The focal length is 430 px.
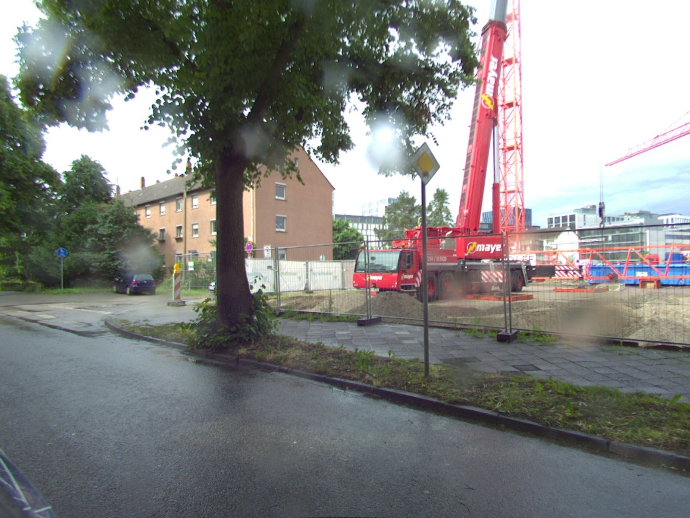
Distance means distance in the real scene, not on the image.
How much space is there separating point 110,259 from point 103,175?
14841 millimetres

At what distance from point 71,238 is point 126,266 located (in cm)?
571

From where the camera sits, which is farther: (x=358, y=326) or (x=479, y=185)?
(x=479, y=185)

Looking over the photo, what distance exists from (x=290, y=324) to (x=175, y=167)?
192 inches

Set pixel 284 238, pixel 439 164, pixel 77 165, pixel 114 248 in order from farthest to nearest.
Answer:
pixel 77 165
pixel 284 238
pixel 114 248
pixel 439 164

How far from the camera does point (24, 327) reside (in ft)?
39.9

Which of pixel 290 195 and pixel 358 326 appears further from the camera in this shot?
pixel 290 195

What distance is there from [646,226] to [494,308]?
1094 centimetres

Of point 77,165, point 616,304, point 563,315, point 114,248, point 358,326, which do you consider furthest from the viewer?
point 77,165

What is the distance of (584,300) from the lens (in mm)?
19697

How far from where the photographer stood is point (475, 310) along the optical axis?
16.5m

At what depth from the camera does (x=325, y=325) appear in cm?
1069

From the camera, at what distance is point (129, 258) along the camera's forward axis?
1293 inches

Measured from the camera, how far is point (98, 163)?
4310 centimetres

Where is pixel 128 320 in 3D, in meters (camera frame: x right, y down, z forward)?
(-6.21, 1.70, 12.39)

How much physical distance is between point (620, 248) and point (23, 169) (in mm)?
46462

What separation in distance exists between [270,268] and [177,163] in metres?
5.41

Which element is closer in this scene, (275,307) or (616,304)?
(275,307)

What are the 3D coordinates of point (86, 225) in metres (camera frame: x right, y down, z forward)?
(-20.79, -2.66, 34.84)

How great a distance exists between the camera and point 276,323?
28.4 feet

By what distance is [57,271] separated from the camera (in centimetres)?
3172

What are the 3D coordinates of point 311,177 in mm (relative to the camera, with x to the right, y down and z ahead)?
(-3175, -7492, 40549)

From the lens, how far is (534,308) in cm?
1867
